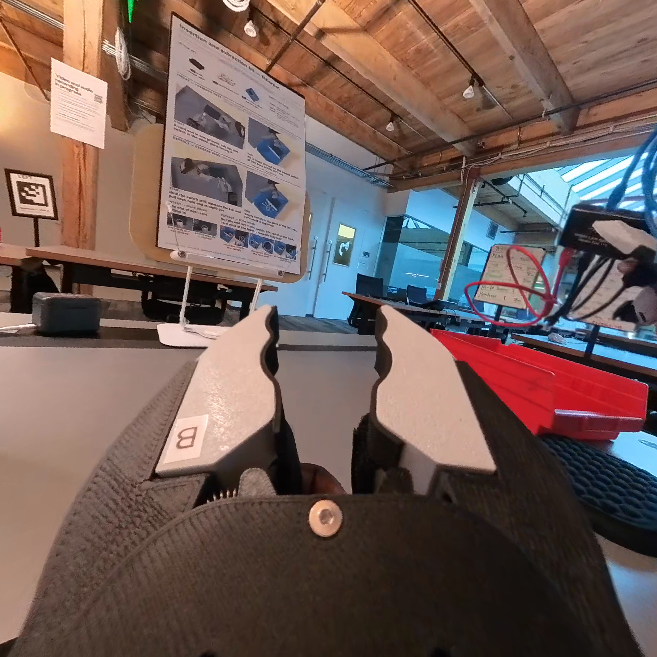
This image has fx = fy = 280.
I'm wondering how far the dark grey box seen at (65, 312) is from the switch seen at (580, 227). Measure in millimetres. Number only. 748
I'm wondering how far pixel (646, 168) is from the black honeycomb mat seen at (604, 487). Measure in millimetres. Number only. 320
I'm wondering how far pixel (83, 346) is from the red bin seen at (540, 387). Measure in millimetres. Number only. 672
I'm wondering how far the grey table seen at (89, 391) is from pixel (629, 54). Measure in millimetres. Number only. 4701
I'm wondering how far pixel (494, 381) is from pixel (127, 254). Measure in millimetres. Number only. 6022
